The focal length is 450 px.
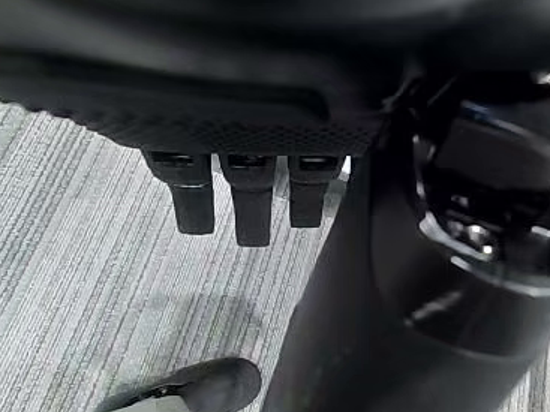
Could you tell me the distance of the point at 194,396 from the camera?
496mm

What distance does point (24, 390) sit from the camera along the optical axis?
531 mm

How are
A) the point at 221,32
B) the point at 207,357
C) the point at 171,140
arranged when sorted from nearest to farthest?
the point at 221,32, the point at 171,140, the point at 207,357

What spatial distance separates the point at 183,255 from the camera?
0.616 m

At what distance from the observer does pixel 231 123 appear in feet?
0.253

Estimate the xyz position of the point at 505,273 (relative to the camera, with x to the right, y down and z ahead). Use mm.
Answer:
(32, 9, 60)

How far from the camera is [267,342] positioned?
607mm

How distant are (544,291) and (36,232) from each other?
618mm

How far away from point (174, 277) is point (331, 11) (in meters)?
0.579

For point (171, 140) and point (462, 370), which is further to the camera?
point (171, 140)

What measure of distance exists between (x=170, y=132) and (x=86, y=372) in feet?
1.810

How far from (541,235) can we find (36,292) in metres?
0.603

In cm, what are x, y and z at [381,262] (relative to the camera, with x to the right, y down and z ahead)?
(1.6, 0.8, 6.6)

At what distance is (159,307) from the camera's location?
58.8 centimetres

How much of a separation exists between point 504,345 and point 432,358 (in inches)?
0.40

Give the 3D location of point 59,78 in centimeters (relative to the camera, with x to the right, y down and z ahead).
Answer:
(-2.9, -1.7, 6.4)

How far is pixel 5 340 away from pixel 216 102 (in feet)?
1.929

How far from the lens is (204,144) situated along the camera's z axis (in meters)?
0.091

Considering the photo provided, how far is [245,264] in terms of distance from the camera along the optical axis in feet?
2.076

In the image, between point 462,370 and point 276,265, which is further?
point 276,265

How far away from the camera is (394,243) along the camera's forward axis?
6.4 centimetres

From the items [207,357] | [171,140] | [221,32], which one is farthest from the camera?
[207,357]

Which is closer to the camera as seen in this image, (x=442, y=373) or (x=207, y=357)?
(x=442, y=373)
